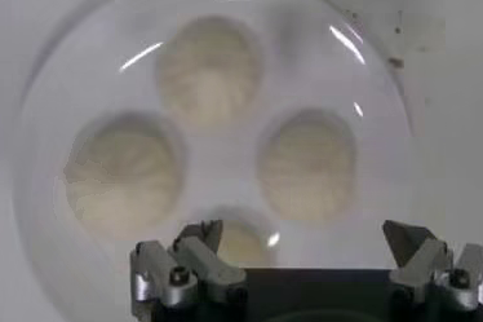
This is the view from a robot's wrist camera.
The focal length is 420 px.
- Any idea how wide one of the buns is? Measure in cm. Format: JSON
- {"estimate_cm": 8.9}
